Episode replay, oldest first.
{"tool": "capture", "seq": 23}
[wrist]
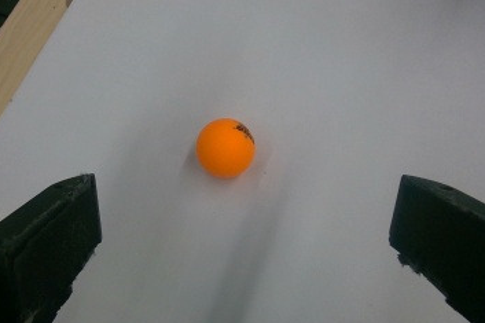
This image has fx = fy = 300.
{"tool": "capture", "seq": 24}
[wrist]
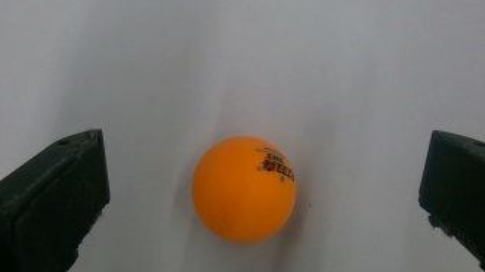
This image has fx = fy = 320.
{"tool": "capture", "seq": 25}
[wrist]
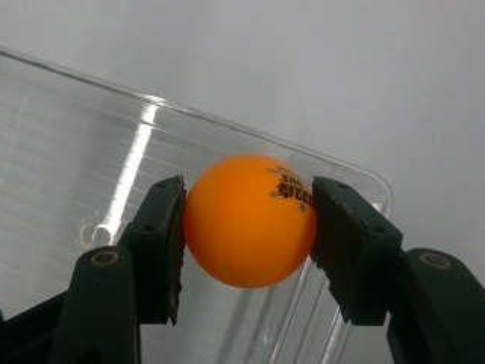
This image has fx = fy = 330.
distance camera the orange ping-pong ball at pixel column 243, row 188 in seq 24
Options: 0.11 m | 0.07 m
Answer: 0.11 m
